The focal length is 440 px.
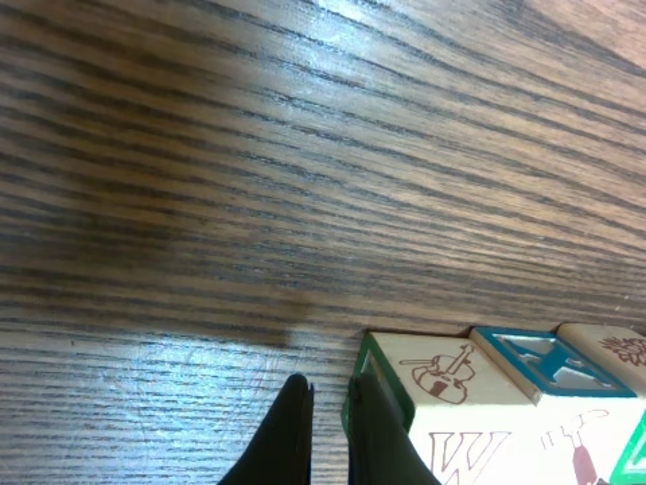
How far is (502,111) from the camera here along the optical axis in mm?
100

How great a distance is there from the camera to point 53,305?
0.090 m

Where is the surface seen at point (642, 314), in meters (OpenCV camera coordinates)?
(0.101, 0.023, 0.136)

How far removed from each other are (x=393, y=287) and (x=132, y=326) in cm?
6.1

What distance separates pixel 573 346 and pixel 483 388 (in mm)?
43

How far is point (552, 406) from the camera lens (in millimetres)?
95

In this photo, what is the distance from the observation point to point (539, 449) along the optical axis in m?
0.098

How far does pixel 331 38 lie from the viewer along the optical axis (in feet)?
0.280

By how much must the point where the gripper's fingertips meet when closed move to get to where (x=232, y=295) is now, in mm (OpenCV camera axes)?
(-20, -22, 4)

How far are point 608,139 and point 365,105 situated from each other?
66 millimetres

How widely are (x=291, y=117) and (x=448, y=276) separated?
0.057 metres

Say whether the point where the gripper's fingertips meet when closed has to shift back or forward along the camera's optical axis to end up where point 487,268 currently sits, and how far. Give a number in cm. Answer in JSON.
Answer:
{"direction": "forward", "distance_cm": 1.9}

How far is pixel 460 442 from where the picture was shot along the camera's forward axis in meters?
0.091

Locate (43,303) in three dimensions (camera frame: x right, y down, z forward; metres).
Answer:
(-0.057, 0.013, 0.089)

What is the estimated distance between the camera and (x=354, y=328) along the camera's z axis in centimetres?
11.1

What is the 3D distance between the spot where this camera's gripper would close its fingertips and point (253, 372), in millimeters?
21

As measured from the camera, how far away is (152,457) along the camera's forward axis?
0.358ft

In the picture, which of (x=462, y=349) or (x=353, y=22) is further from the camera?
(x=462, y=349)

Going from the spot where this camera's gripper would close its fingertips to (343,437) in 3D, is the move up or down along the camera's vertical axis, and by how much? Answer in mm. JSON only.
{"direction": "down", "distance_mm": 21}

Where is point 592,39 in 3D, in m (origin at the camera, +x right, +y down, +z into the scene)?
(0.062, -0.046, 0.099)

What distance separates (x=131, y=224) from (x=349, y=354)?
0.201ft

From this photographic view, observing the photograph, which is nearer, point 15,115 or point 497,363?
point 15,115

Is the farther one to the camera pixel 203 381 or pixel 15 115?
pixel 203 381

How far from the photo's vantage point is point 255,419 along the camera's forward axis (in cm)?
11.3
